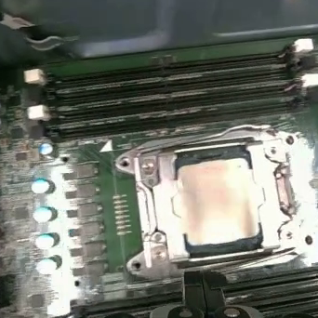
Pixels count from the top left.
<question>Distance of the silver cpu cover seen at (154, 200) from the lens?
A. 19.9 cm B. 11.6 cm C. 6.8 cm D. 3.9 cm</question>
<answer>A</answer>
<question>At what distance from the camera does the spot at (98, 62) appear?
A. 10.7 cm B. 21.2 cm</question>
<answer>B</answer>
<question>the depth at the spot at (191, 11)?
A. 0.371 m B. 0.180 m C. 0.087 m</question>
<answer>B</answer>
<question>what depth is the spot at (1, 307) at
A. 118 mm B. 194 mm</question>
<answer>B</answer>
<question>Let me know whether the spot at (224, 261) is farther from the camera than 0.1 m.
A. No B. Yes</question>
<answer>B</answer>
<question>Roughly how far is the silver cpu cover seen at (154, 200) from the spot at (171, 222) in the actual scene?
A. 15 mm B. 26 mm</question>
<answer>A</answer>
